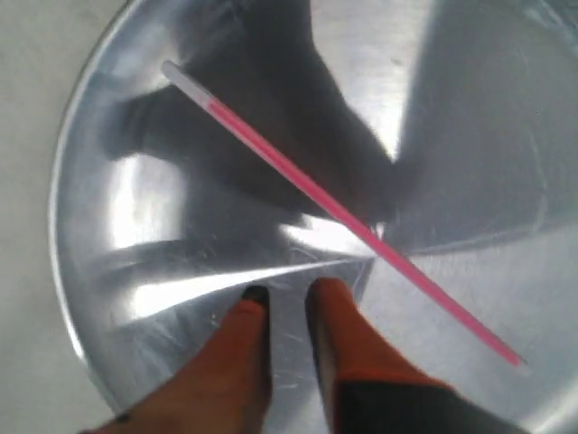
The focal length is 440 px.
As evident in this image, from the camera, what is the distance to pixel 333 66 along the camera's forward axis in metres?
0.165

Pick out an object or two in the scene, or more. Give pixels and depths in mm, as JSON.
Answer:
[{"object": "plate", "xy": [100, 218], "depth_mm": 185}, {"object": "stick", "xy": [334, 204], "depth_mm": 180}]

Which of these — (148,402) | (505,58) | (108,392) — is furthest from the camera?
(108,392)

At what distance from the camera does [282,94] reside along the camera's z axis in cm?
17.0

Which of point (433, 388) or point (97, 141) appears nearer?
point (433, 388)

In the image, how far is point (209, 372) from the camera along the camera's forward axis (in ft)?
0.250

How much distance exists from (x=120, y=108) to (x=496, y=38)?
13.8 centimetres

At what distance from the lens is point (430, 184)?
175 mm

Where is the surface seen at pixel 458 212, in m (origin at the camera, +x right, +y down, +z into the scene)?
(0.067, 0.005, 0.174)

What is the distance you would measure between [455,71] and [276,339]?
0.131 m

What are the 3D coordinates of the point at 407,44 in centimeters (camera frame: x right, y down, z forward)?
(4.3, -5.5, 16.0)

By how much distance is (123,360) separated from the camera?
0.646 ft

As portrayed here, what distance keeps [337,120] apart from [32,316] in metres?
0.161

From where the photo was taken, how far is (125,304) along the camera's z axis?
19.2cm

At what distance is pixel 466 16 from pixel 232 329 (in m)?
0.129

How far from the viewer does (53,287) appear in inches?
7.80

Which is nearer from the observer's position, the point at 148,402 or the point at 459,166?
the point at 148,402

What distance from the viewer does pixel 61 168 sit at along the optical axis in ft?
0.582
